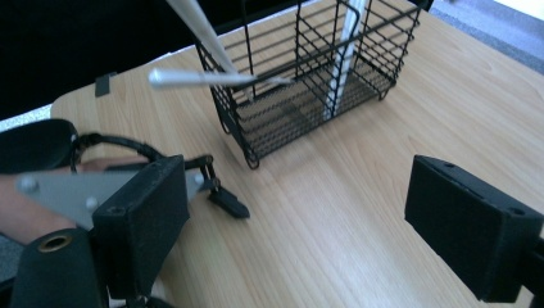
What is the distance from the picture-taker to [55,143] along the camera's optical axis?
1.068 ft

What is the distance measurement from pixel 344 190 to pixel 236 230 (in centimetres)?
11.6

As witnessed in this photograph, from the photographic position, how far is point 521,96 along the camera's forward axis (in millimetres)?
339

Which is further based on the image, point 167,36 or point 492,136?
point 167,36

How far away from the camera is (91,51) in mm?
1063

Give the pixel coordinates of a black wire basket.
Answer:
(308, 84)

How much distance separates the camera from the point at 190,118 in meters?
0.368

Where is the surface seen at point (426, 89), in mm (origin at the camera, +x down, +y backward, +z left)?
(-83, -361, -202)

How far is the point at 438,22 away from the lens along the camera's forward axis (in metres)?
0.442

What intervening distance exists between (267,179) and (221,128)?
96mm

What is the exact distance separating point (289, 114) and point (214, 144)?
0.099 metres

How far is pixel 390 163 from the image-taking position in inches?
11.85

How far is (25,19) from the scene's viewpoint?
0.882 meters

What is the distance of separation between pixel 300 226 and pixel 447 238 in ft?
0.649

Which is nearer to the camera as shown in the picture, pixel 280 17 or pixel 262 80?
pixel 262 80

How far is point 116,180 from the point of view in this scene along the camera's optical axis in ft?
0.547

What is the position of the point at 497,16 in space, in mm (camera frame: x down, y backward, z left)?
(-724, -1460, -1189)

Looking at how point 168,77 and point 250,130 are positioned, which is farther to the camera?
point 250,130
